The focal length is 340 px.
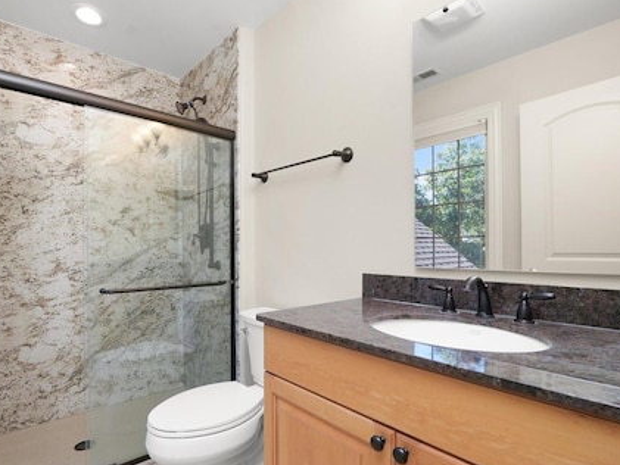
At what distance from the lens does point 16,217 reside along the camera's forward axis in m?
1.97

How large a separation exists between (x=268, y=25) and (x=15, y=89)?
1.33m

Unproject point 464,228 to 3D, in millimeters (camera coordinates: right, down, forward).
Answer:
(533, -6, 1247)

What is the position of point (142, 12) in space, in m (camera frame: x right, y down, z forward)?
(-0.96, -1.23, 1.95)

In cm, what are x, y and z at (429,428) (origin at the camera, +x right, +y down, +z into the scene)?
(24, 40, 69)

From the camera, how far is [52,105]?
210 centimetres

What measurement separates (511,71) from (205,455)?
1.69m

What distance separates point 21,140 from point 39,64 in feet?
1.65

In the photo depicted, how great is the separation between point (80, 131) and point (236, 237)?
130 centimetres

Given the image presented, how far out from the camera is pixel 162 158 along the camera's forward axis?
1883 millimetres

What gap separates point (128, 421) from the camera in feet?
5.57

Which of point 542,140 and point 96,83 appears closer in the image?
point 542,140

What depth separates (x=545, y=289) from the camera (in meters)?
1.06

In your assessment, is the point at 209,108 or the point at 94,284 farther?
the point at 209,108

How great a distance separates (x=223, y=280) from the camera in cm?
208

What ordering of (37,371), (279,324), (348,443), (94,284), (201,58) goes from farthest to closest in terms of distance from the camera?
(201,58), (37,371), (94,284), (279,324), (348,443)

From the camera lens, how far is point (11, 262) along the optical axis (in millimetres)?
1942

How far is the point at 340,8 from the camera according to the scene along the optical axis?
5.46 ft

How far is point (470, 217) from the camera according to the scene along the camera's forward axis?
4.08 feet

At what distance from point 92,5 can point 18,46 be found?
60 cm

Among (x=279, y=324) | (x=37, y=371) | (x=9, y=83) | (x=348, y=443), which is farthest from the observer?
(x=37, y=371)

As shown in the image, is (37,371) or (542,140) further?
(37,371)

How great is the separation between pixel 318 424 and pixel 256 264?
130 centimetres
